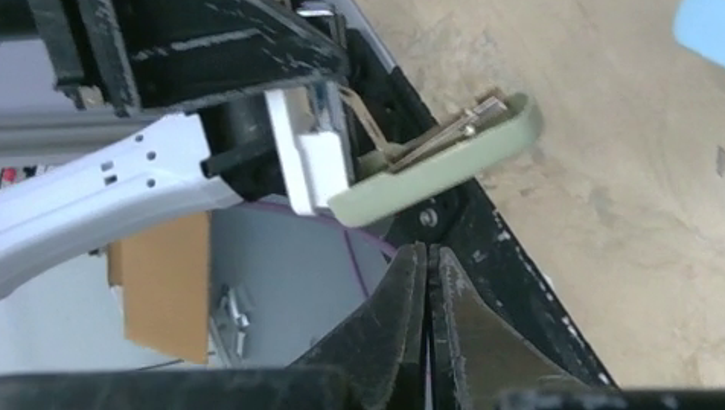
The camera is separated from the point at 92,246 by 47.6 centimeters.
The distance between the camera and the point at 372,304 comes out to 11.1 centimeters.
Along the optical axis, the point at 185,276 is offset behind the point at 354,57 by 29.7 centimeters.
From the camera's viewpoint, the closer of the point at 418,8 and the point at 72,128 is the point at 418,8.
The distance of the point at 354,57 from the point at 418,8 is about 7.9 centimeters.
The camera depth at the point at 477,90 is 44.6 centimeters.
